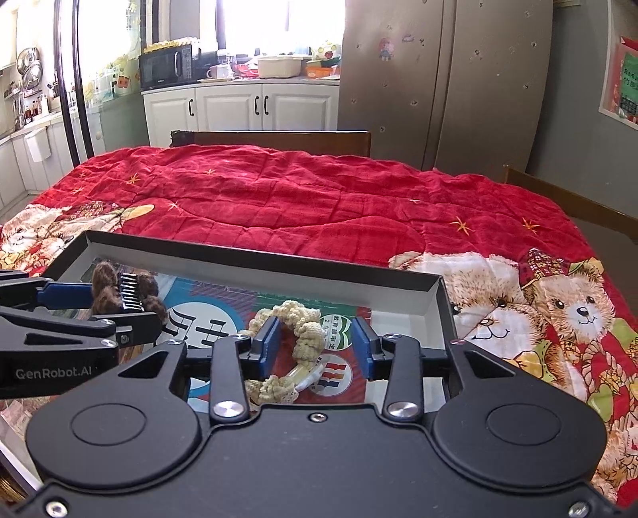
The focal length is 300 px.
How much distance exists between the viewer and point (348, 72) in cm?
103.7

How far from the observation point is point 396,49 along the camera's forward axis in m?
0.94

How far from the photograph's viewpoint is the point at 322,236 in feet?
0.95

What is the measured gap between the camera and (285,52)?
5.360ft

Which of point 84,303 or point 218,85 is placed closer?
point 84,303

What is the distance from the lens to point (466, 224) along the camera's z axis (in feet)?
1.05

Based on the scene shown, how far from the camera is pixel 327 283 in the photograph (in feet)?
0.68

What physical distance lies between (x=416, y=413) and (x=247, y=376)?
0.06m

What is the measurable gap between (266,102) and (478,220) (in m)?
1.49

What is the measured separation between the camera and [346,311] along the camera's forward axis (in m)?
0.21

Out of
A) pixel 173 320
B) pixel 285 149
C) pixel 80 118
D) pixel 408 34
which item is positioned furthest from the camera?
pixel 80 118

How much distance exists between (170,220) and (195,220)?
0.03 metres

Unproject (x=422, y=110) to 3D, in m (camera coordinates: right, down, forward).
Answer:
(0.429, -0.575, 1.062)

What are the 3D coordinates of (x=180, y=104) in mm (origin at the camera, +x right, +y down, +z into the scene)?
(-859, -921, 1557)

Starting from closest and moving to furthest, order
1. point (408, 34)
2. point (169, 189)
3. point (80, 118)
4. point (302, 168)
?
1. point (169, 189)
2. point (302, 168)
3. point (408, 34)
4. point (80, 118)

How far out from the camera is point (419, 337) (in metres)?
0.19

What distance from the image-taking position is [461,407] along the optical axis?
0.05 m

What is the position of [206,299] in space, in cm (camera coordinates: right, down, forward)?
(-8.3, 3.6, 20.9)

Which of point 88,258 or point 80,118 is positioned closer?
point 88,258

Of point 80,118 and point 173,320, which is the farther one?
point 80,118

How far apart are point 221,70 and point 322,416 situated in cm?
193.6

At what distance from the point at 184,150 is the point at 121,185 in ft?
0.44

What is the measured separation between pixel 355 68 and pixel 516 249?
103.9 cm
